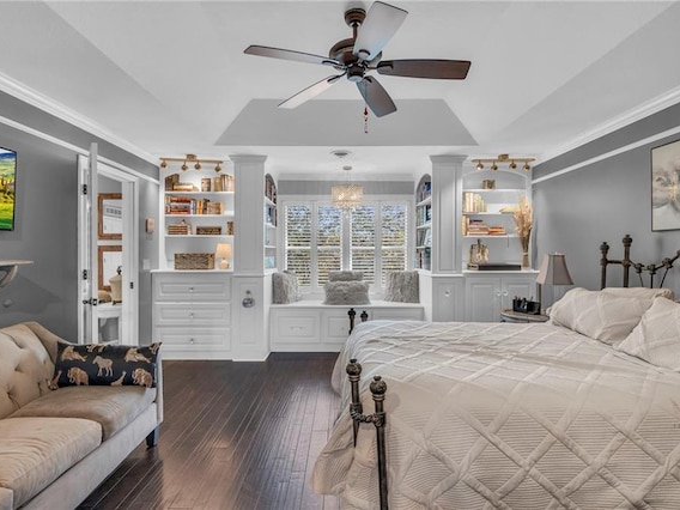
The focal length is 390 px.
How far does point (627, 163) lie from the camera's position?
3.55 m

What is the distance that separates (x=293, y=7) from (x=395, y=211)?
3.81 m

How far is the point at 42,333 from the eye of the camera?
2.75 metres

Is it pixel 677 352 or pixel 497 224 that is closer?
pixel 677 352

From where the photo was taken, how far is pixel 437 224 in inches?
196

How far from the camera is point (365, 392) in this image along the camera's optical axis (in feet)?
6.32

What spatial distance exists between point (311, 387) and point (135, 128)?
3197 mm

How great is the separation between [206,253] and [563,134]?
4.53 m

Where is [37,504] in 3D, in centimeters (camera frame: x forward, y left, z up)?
(170, 132, -109)

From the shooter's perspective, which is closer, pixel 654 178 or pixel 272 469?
pixel 272 469

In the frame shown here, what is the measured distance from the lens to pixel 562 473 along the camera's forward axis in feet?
5.47

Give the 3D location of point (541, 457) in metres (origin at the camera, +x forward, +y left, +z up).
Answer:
(1.68, -0.86, -0.86)

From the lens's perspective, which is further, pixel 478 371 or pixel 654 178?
pixel 654 178

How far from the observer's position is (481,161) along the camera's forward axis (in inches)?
204

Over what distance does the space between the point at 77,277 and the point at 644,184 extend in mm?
4959

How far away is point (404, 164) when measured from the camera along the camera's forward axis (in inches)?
213

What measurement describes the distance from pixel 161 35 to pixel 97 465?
278cm

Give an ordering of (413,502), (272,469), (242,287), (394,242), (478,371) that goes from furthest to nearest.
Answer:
(394,242) > (242,287) > (272,469) > (478,371) > (413,502)

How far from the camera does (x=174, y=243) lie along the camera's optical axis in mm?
5377

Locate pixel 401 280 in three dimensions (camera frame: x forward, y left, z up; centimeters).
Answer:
(564, -88, -37)

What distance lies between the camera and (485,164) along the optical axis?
17.2ft

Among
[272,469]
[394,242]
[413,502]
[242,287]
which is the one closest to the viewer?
[413,502]

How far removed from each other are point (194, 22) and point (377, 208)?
385 cm
